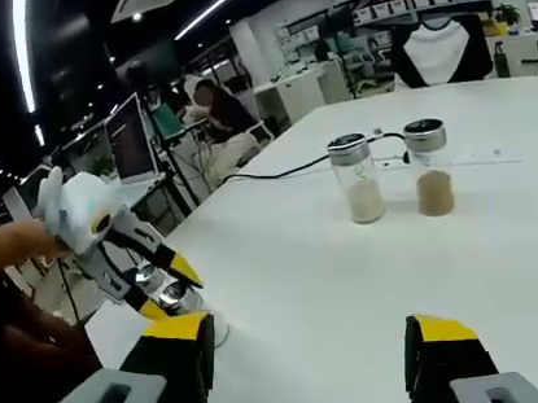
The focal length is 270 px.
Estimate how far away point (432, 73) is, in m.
0.95
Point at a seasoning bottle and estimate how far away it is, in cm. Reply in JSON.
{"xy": [348, 150], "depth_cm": 34.0}
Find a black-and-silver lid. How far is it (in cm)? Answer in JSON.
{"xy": [425, 136], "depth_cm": 29.7}
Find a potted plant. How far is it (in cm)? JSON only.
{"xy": [507, 14], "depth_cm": 175.9}
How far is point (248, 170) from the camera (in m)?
0.80
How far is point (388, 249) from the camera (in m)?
0.33
